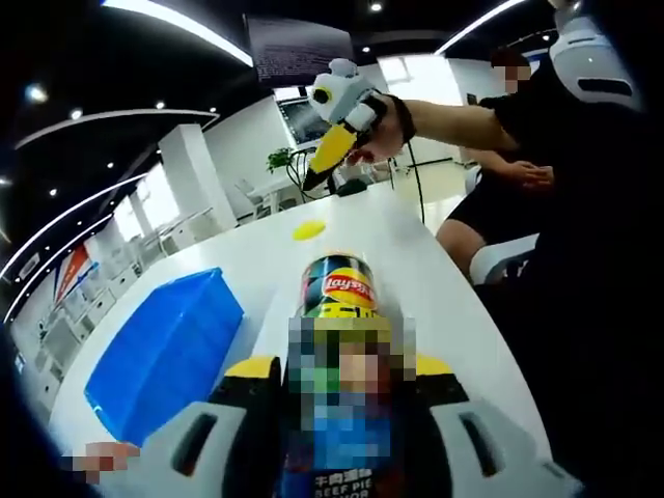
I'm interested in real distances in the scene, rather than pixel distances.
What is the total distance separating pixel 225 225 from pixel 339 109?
14.463ft

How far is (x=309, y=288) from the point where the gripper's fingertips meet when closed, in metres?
0.045

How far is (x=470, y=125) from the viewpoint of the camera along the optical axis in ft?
0.859

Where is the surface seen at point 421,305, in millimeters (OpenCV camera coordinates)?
(79, 50, 193)

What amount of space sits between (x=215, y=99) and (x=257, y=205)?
303.6 centimetres

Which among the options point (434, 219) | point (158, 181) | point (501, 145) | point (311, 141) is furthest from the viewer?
point (158, 181)

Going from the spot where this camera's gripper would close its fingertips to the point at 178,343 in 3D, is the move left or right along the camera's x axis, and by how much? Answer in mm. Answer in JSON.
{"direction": "left", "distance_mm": 136}

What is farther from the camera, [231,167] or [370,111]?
[231,167]

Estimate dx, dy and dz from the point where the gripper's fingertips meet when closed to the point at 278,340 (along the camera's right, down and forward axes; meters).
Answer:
(-0.060, 0.041, 0.083)

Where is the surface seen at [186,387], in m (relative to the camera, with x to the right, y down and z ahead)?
(-0.133, 0.118, 0.127)

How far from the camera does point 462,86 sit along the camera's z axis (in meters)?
3.193

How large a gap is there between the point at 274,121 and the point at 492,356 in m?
5.037

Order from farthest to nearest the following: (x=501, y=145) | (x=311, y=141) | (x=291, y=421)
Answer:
(x=311, y=141) → (x=501, y=145) → (x=291, y=421)

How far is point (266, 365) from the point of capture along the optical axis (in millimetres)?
92

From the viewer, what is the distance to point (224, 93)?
9.864 ft

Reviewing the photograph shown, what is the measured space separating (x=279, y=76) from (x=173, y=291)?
74.2cm

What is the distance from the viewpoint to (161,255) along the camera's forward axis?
2.027 m

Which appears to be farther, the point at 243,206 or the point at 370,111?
the point at 243,206

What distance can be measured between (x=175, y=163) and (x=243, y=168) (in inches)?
63.84

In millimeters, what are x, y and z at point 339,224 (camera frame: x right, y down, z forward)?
(2, -57, 441)

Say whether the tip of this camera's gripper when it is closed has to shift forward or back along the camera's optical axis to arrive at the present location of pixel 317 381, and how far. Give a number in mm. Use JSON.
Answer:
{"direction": "back", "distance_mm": 43}

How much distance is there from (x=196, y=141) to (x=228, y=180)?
4.317ft

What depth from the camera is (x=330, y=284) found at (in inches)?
5.98

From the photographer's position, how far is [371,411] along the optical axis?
0.070 metres

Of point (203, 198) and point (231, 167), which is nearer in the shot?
point (203, 198)

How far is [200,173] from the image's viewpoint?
11.231 ft

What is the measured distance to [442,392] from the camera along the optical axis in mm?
66
